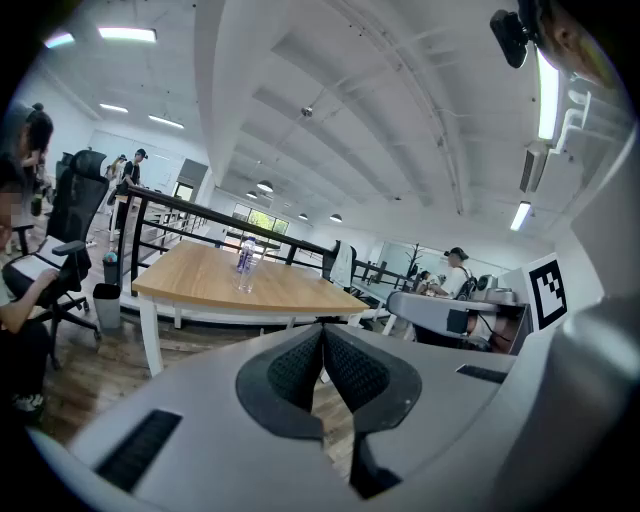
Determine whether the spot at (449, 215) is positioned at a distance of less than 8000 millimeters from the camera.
yes
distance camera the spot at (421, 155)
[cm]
about 269.9 centimeters
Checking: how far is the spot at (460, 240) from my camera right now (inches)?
about 146.3 inches
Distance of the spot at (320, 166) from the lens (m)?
about 4.916 meters
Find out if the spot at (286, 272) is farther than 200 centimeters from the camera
no
